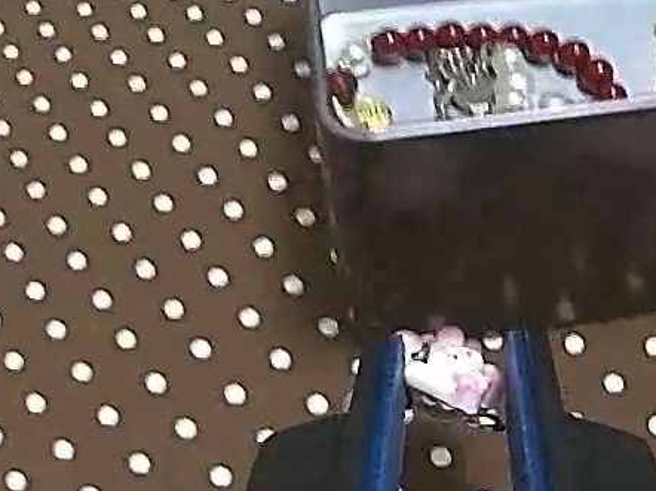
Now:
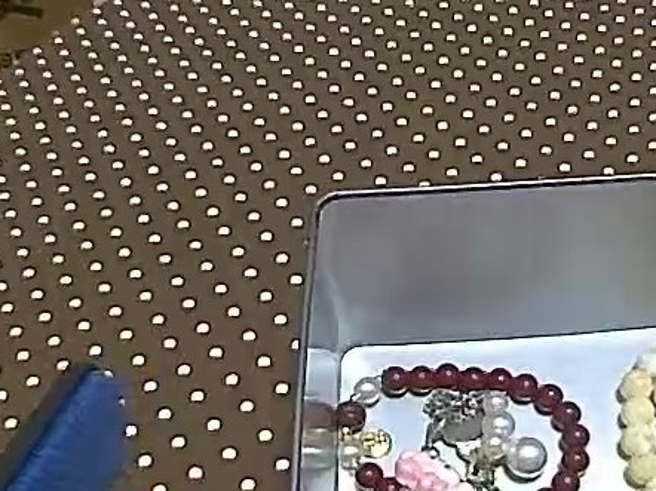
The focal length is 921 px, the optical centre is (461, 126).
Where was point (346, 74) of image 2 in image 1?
out of view
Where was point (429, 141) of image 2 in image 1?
out of view
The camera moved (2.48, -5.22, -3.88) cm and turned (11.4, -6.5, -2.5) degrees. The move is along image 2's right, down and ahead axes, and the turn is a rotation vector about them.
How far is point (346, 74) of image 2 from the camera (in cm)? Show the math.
Same point in image 1: out of view, so can't triangulate
Depth ≈ 39.8 cm
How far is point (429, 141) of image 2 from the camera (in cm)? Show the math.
Same point in image 1: out of view, so can't triangulate
Depth ≈ 36.3 cm
